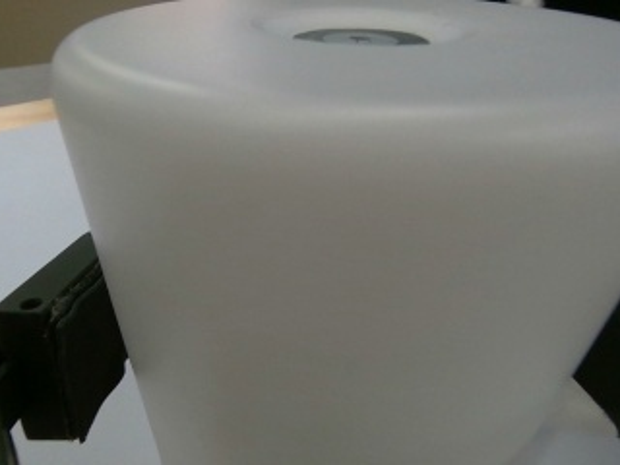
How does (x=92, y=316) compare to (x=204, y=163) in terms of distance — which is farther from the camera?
(x=92, y=316)

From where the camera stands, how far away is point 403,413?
0.06 meters

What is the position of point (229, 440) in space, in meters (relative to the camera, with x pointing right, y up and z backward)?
(-0.013, -0.033, -0.066)

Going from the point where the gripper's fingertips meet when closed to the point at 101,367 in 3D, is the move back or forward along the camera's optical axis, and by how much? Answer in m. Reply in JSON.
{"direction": "back", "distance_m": 0.036}

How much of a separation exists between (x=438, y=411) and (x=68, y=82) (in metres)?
0.07

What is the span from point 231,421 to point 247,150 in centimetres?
4.3

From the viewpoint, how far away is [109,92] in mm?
46

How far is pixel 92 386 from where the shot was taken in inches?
2.93

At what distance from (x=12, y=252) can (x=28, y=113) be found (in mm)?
224

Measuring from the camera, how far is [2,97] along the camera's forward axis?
4.199 ft

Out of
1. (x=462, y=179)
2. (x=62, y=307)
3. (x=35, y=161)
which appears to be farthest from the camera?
(x=35, y=161)

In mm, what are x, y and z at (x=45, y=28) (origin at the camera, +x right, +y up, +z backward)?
(-830, 642, -1254)

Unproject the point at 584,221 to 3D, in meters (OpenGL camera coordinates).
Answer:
(0.030, 0.001, -0.047)

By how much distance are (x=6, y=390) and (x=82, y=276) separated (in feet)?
0.07

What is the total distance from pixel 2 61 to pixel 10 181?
1312 mm

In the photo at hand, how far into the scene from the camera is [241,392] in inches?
2.31

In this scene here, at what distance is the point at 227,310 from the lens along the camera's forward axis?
0.05 meters

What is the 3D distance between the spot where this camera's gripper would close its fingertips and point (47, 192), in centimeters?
22.1

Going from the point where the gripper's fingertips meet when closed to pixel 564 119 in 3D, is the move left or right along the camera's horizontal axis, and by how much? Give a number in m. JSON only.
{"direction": "right", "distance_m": 0.022}

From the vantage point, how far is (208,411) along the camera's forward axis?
0.06m

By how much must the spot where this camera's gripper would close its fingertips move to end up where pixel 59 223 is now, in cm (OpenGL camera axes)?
(-14.7, 1.1, -11.8)

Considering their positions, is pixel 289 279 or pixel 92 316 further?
pixel 92 316

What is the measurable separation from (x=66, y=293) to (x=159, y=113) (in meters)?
0.04

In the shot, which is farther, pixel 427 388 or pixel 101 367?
pixel 101 367

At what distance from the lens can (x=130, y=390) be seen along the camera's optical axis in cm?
16.0

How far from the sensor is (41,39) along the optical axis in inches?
49.74

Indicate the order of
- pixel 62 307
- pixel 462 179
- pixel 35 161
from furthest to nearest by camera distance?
1. pixel 35 161
2. pixel 62 307
3. pixel 462 179
